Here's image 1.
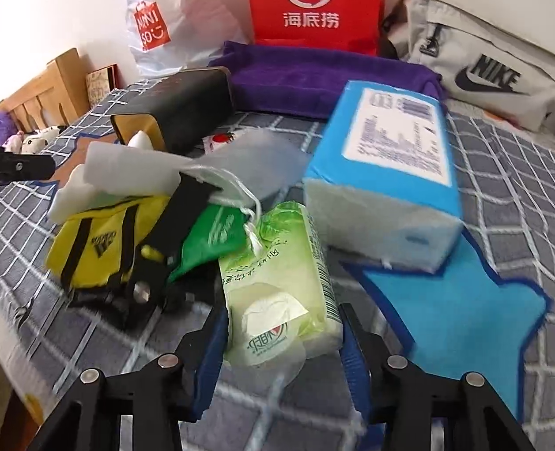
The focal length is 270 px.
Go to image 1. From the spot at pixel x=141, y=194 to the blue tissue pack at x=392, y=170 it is 6.4 inches.
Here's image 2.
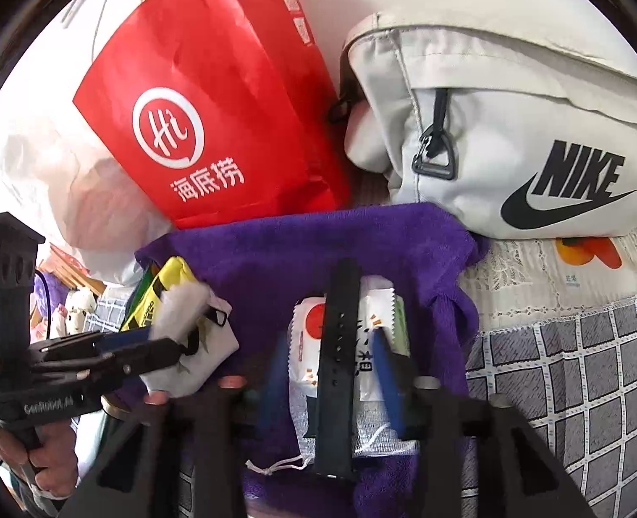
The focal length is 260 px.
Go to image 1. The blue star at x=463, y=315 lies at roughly 5.1 inches from the camera.
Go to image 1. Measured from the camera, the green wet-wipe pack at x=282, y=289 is 4.0 inches away.
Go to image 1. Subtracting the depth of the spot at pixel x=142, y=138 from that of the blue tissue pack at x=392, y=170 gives -2.9 inches.
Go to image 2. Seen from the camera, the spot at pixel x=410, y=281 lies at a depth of 6.4 inches.
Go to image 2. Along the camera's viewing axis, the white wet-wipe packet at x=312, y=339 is 5.6 inches out.
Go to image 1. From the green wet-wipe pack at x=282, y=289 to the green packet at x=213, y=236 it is 2.4 inches.
